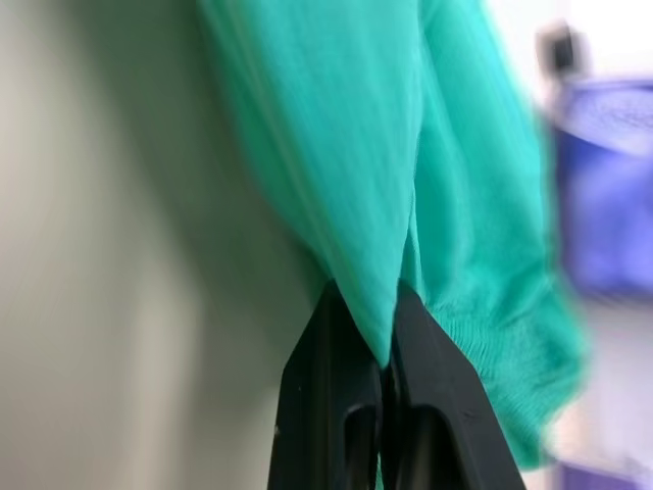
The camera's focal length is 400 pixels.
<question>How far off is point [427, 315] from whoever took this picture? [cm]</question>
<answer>Approximately 7 centimeters.</answer>
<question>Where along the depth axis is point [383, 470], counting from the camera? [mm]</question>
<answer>Approximately 67 millimeters.</answer>
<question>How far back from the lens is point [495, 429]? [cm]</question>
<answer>Approximately 6 centimeters.</answer>
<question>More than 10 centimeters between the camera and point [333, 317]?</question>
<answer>Nope.</answer>
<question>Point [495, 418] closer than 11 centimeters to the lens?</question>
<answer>Yep.</answer>
